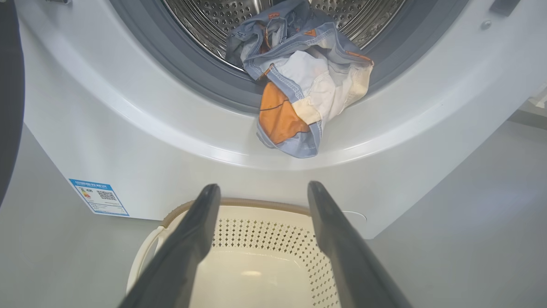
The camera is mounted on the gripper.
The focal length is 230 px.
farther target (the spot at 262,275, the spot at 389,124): The spot at 262,275.
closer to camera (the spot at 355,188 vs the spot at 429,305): The spot at 355,188.
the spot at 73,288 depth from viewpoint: 37.0 cm.
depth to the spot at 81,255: 40.4 cm.
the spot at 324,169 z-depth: 32.9 cm.
